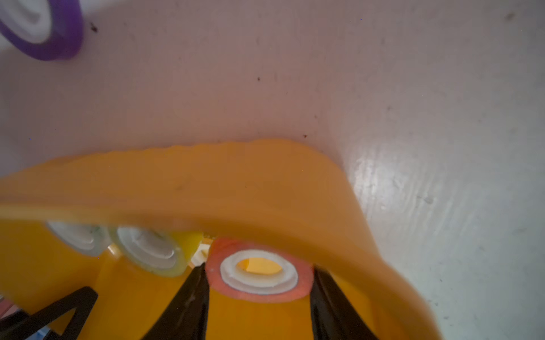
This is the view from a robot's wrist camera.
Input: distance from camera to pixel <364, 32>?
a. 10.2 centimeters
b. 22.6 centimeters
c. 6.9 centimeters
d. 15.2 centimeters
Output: c
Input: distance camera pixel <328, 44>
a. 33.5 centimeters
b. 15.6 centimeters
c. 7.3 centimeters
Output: c
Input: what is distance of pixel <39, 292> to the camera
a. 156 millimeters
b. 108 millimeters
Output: a
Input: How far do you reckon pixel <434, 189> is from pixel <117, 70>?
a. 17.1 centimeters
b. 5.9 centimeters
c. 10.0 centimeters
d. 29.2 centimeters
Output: a
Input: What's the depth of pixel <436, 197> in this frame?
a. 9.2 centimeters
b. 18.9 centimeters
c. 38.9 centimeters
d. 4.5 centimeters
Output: a
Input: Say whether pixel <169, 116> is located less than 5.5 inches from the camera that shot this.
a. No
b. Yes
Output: b
